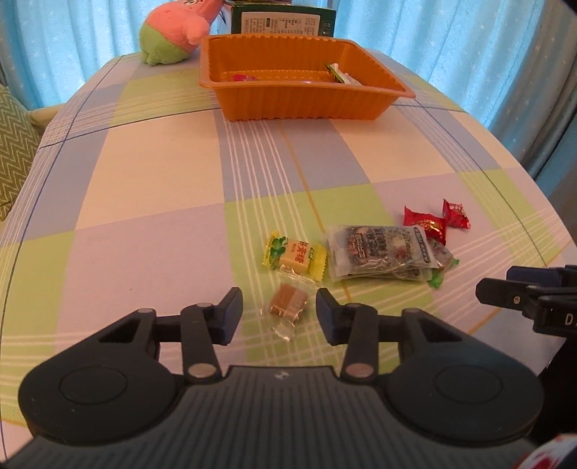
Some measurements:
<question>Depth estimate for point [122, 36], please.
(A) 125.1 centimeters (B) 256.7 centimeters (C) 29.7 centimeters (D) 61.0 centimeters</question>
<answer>D</answer>
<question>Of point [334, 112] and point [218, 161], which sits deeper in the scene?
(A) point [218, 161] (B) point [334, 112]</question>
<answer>B</answer>
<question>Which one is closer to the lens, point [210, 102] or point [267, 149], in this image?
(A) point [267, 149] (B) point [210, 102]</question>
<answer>A</answer>
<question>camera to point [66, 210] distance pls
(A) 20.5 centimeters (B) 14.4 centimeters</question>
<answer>A</answer>
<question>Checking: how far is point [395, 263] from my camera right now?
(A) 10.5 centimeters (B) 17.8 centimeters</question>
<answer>B</answer>
